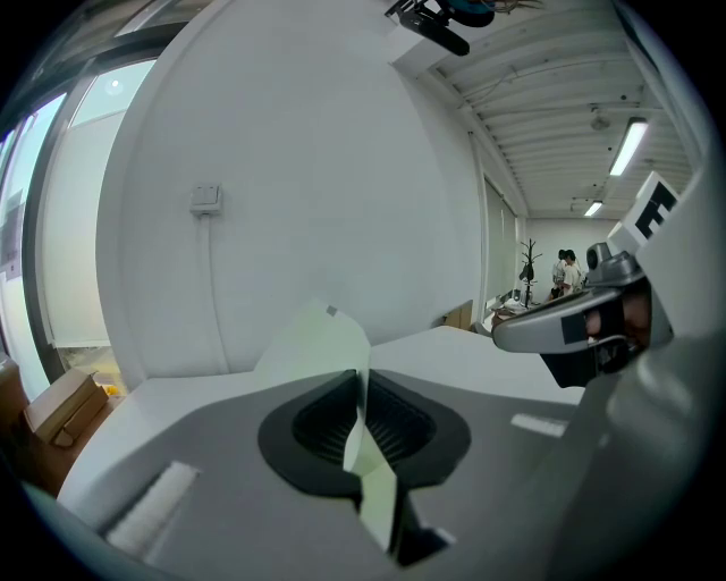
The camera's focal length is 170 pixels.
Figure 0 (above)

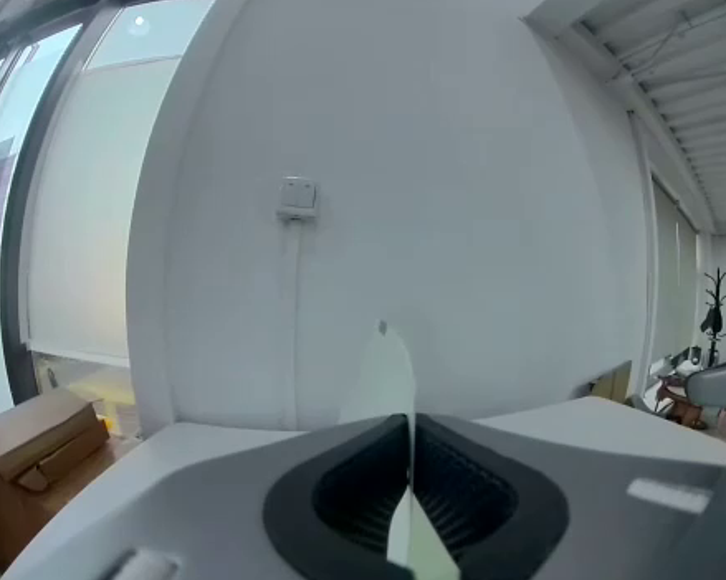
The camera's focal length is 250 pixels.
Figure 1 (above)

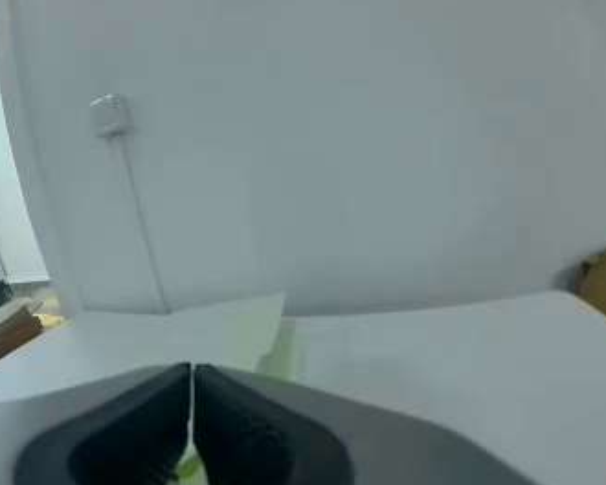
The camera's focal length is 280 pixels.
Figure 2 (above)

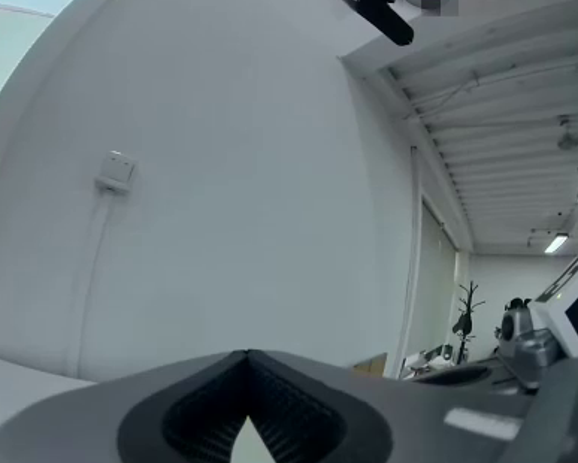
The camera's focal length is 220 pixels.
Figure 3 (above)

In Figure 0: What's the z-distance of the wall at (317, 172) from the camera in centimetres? Estimated at 50.6 centimeters.
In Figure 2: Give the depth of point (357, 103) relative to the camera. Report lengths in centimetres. 51.4 centimeters or so.
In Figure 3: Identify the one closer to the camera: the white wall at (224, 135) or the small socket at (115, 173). The small socket is closest.
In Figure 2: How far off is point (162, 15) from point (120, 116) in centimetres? Looks like 24.8 centimeters.
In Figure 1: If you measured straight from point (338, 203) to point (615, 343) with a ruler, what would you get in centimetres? My estimate is 135.9 centimeters.
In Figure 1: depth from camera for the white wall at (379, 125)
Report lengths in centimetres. About 56.1 centimeters from the camera.
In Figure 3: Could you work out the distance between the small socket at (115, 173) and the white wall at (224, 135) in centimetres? Just about 34.8 centimeters.
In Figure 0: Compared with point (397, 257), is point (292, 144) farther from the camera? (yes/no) No
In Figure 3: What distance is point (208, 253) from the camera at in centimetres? The camera is 59.2 centimeters from point (208, 253).
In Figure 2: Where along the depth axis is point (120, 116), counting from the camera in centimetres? The camera is 47.2 centimeters from point (120, 116).
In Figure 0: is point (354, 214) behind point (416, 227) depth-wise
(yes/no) No
